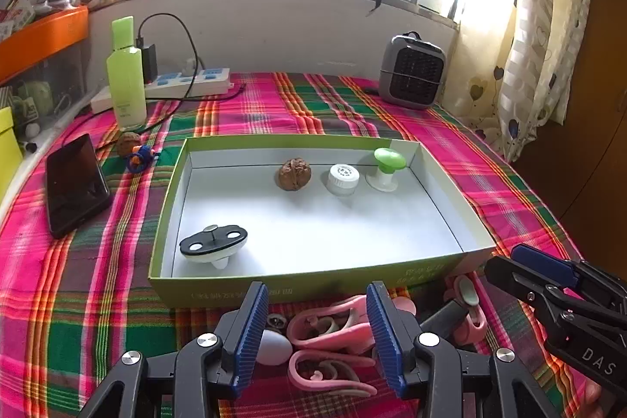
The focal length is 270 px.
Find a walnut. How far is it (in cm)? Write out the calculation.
Position in the image: (296, 173)
Opposite edges: (278, 174), (310, 174)
Apparent size = 310 - 278 = 32 px
Actual size ≈ 2.8 cm
Depth = focal length × actual size / apparent size = 270 × 2.8 / 32 = 23.6 cm
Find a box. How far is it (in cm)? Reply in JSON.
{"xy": [315, 243], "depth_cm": 19.8}
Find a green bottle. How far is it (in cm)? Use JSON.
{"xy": [125, 72], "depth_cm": 22.4}
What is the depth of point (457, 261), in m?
0.172
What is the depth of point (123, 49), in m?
0.207
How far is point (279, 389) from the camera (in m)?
0.126
